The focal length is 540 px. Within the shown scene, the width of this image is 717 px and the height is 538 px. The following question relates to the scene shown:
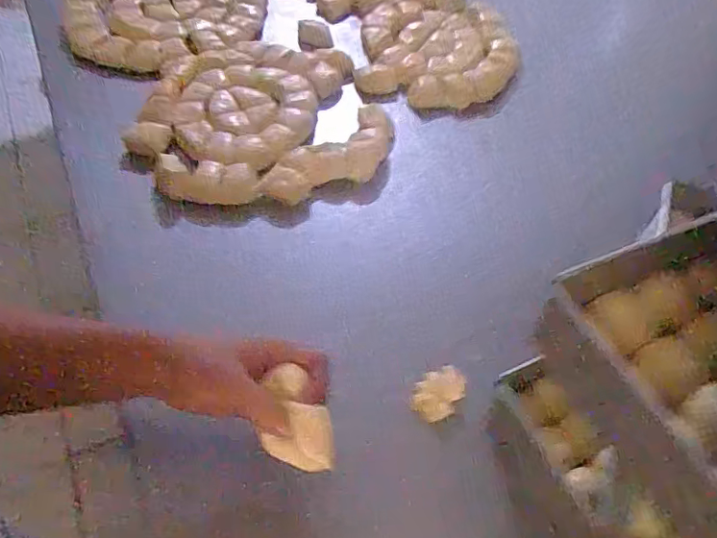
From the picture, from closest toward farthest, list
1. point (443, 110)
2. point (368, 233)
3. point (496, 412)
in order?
point (496, 412) < point (368, 233) < point (443, 110)

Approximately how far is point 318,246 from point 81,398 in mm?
296

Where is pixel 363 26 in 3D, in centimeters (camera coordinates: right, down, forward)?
(0.9, -39.3, 86.9)

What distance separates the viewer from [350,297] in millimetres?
615

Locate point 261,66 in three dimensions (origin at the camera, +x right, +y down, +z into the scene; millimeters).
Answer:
(-141, -295, 781)

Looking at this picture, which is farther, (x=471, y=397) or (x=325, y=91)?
(x=325, y=91)

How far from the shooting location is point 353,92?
0.78 meters

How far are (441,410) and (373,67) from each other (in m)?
0.52

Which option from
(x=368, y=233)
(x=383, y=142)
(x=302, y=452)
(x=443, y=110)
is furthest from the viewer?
(x=443, y=110)

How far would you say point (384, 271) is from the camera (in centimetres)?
60.6

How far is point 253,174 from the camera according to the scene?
64.2cm

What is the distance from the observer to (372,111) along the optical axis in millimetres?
718

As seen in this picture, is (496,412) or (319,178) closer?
(496,412)

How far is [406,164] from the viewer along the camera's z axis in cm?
68.5

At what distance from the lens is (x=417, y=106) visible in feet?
2.50

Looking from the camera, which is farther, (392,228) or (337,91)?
(337,91)

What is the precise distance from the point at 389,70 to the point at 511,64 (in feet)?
0.60

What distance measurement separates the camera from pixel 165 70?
0.78 metres

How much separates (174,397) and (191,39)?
0.66 meters

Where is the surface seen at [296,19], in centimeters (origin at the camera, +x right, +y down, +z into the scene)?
(-10.9, -44.0, 94.6)

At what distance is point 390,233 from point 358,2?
0.57 metres

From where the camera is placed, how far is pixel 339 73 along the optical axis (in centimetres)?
79.5

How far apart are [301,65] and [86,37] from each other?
34.8 cm
